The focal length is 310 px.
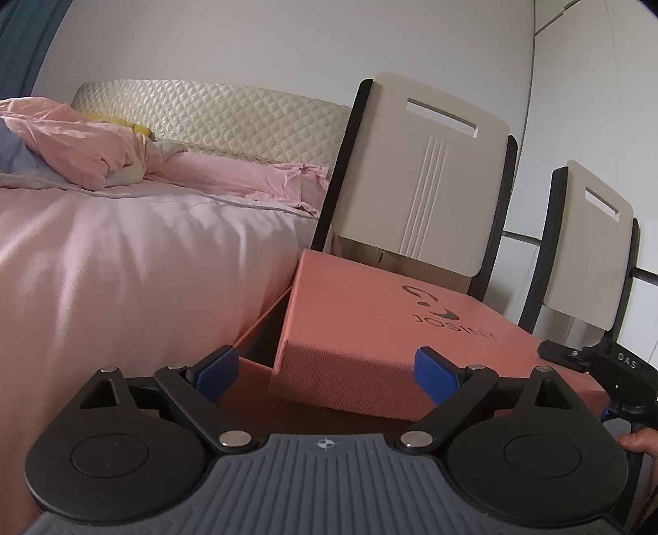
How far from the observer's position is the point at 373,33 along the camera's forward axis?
1184 millimetres

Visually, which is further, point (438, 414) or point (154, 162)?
point (154, 162)

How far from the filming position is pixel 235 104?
1.20 metres

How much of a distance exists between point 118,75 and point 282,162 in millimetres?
1313

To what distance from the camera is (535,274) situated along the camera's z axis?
20.74 inches

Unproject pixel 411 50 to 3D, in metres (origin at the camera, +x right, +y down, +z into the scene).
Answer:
(0.430, -1.124, 1.190)

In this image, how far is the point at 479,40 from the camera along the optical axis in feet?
3.71

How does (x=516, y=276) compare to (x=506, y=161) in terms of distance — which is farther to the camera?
(x=516, y=276)

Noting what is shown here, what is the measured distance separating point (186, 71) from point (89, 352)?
5.697ft

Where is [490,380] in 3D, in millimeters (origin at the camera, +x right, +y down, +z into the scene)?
(53, 34, 85)

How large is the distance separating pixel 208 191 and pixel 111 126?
0.41 metres

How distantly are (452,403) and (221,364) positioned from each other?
0.09 meters

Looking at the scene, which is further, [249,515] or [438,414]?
[438,414]

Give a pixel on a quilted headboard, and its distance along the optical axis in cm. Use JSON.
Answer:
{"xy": [213, 115], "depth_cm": 120.9}

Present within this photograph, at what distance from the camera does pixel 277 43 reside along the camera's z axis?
121.7 cm

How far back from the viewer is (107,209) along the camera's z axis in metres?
0.24

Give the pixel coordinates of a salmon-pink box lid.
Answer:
(395,329)

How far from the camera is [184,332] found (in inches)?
6.26

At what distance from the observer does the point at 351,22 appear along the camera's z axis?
1175mm
